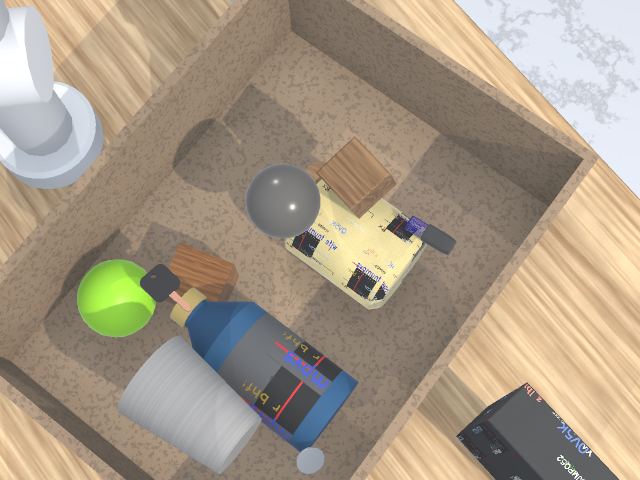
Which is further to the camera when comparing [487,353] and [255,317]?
[487,353]

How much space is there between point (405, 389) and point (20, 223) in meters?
0.363

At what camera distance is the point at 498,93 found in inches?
27.41

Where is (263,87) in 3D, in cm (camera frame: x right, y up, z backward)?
(-5.1, 13.8, -82.9)

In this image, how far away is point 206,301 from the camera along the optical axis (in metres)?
0.713

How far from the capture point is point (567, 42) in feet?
4.996

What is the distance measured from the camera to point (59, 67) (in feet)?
2.759

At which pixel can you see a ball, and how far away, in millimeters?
(283,201), 663 millimeters

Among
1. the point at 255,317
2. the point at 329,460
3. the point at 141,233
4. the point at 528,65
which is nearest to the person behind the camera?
the point at 255,317

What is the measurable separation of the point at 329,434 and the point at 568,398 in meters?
0.199

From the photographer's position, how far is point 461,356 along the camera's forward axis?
0.762 metres

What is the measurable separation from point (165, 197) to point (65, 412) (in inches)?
7.97

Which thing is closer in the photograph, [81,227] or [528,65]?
[81,227]

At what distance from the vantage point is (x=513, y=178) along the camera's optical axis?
792 millimetres

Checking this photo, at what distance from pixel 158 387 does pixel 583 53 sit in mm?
1118

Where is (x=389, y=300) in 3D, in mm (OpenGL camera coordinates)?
(59, -51, -773)

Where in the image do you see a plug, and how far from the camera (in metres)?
(431, 235), 0.699 metres

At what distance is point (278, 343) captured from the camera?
0.680m

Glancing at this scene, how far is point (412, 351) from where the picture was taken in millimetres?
761
